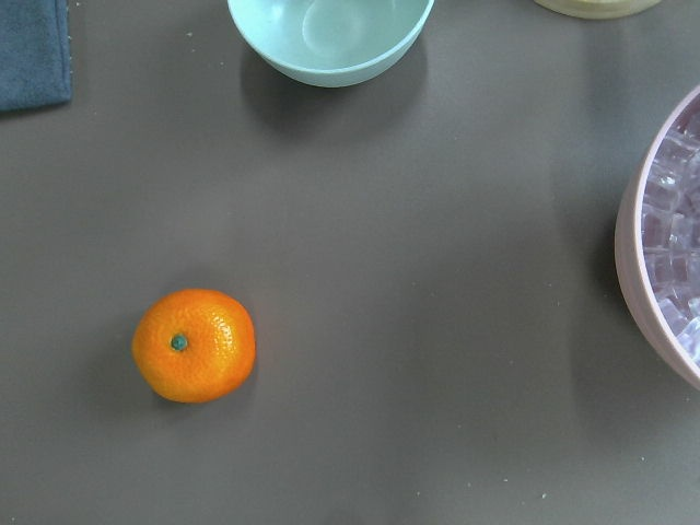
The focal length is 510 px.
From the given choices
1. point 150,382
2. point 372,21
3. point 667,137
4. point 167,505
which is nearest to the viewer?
point 667,137

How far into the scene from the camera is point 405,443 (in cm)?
32.7

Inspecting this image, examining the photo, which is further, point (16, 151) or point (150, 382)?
point (16, 151)

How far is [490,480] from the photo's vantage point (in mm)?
320

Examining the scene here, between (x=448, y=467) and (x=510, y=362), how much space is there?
78 mm

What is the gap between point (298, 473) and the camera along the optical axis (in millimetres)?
329

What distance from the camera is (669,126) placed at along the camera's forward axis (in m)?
0.244

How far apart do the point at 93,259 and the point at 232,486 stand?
0.609 feet

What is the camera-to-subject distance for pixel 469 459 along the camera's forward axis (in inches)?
12.70

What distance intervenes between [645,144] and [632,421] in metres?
0.183

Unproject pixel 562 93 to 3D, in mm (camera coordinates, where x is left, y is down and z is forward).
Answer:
(-147, -117, 352)

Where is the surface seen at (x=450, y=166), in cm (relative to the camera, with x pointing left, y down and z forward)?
(-6.8, -6.5, 35.1)

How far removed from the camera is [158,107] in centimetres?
37.6

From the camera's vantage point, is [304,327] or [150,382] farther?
[304,327]

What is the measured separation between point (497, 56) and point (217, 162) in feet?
0.703

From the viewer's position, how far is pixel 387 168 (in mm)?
355

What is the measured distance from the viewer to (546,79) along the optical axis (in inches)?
13.95

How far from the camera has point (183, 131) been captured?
37.1 centimetres

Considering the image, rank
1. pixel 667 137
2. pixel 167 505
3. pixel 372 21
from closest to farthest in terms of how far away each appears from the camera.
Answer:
1. pixel 667 137
2. pixel 167 505
3. pixel 372 21

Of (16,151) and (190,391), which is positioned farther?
(16,151)

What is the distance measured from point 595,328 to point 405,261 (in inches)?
5.12

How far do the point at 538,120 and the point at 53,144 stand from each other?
1.164 feet

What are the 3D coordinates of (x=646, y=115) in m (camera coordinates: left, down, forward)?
(-0.202, -0.100, 0.345)
